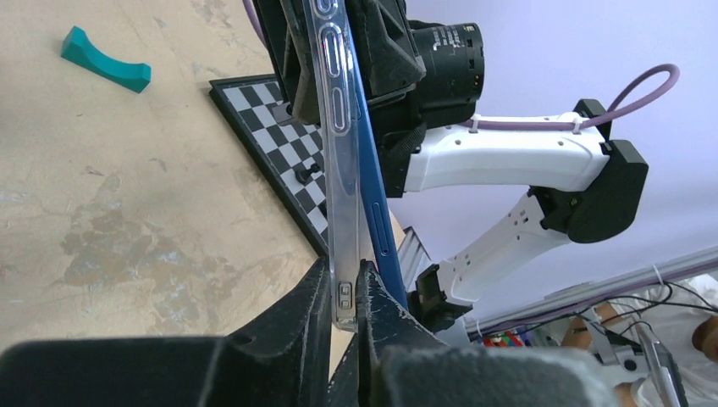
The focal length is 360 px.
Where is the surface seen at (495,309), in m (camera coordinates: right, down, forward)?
(0.321, 0.252, 0.888)

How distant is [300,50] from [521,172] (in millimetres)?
258

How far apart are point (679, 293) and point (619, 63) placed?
1.528 feet

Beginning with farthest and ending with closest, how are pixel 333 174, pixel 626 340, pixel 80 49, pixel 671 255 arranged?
pixel 626 340 → pixel 671 255 → pixel 80 49 → pixel 333 174

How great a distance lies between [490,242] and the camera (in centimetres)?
47.9

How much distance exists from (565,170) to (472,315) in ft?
2.185

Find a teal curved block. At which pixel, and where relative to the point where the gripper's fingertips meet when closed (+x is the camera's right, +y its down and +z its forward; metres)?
(106, 61), offset (-0.270, -0.180, 0.239)

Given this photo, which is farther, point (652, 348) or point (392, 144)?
point (652, 348)

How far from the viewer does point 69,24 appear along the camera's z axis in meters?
0.385

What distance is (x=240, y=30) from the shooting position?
0.656 meters

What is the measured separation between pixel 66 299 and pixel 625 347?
0.995 metres

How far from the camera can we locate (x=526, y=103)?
28.28 inches

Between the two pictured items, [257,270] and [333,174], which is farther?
[257,270]

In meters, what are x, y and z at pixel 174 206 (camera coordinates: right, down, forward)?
(-0.206, 0.000, 0.393)

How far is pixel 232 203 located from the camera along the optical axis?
464 millimetres

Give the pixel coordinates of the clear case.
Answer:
(332, 127)

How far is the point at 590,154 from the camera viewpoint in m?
0.319

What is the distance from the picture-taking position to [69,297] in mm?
282

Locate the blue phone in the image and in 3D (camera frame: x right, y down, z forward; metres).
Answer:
(373, 199), at (0.003, -0.003, 0.133)

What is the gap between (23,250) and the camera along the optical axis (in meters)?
0.272
